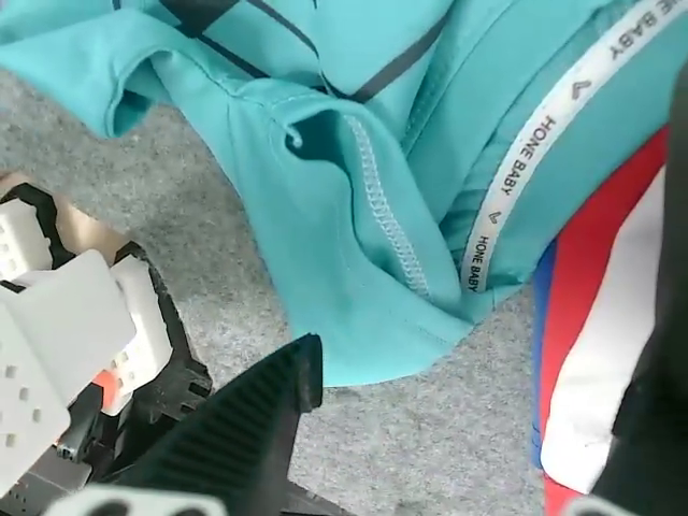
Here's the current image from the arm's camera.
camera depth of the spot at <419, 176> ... 17cm
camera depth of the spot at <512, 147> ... 15cm
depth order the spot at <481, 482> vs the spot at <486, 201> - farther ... the spot at <481, 482>
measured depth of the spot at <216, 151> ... 18cm
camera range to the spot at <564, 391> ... 17cm
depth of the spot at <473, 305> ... 18cm
